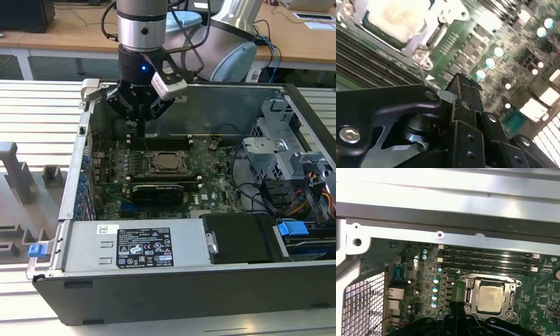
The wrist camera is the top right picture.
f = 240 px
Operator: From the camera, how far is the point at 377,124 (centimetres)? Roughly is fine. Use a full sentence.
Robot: From where the picture was taken, the point at 377,124 is about 9 cm away.
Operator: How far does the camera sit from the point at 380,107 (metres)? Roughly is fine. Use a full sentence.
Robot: The distance from the camera to the point at 380,107 is 0.09 m.
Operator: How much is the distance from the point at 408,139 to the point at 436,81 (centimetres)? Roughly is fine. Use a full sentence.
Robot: The segment joining the point at 408,139 and the point at 436,81 has a length of 13 cm.
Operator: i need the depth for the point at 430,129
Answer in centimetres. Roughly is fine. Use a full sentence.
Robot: The range from the camera to the point at 430,129 is 11 cm.
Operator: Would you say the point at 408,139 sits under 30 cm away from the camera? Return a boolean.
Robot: True
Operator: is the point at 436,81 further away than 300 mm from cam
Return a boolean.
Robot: False
